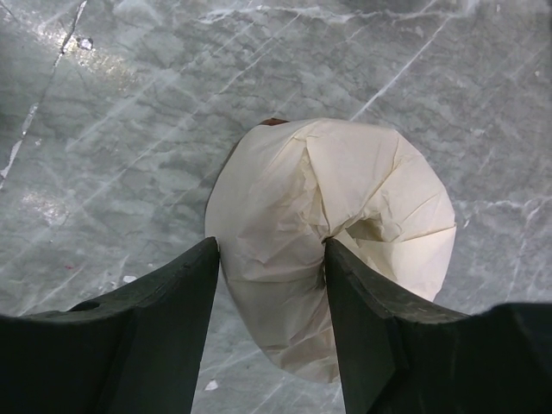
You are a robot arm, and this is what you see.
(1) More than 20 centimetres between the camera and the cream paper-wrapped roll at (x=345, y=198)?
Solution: no
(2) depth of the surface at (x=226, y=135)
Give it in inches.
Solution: about 8.8 inches
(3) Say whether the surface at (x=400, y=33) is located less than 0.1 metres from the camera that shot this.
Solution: no
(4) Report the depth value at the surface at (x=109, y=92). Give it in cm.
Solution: about 19.5 centimetres
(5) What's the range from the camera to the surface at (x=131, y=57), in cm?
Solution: about 19.5 centimetres
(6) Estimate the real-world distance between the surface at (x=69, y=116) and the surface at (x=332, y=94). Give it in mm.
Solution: about 168 millimetres
